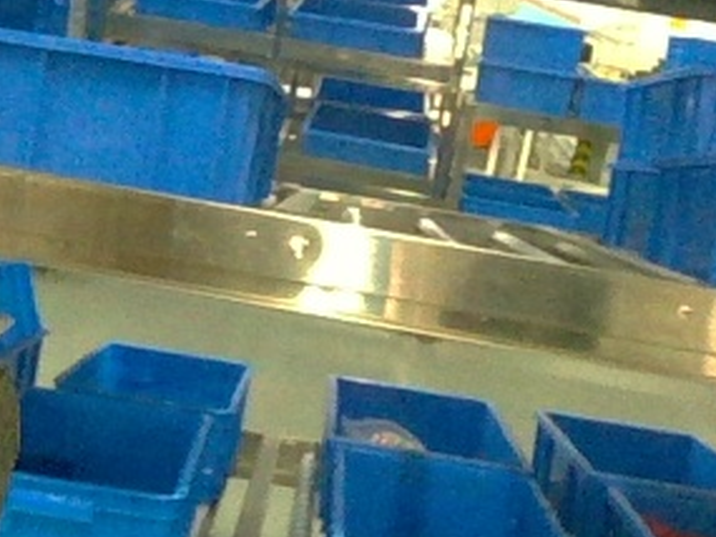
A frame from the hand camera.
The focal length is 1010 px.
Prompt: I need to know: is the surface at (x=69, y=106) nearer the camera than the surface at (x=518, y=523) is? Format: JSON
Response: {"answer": true}

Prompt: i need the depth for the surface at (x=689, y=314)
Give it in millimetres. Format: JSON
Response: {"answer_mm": 1155}

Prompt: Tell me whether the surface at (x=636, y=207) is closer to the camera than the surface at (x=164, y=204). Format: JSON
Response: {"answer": false}

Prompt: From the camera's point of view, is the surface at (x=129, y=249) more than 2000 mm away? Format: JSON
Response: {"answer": false}

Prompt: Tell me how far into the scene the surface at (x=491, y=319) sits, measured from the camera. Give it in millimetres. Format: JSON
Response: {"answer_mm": 1153}

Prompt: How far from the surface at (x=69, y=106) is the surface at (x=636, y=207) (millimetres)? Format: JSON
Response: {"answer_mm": 947}

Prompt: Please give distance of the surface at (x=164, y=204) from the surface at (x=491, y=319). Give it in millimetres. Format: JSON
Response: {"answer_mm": 390}

